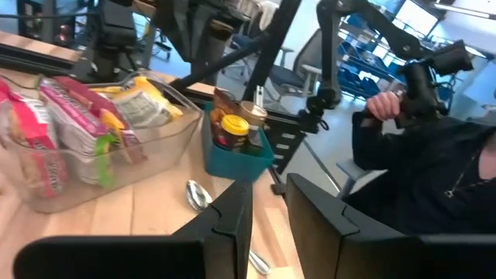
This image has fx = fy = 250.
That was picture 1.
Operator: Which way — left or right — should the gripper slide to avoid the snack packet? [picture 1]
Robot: right
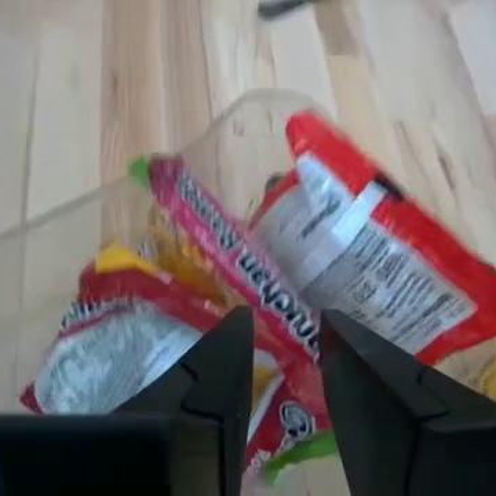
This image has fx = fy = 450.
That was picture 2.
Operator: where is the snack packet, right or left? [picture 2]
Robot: right
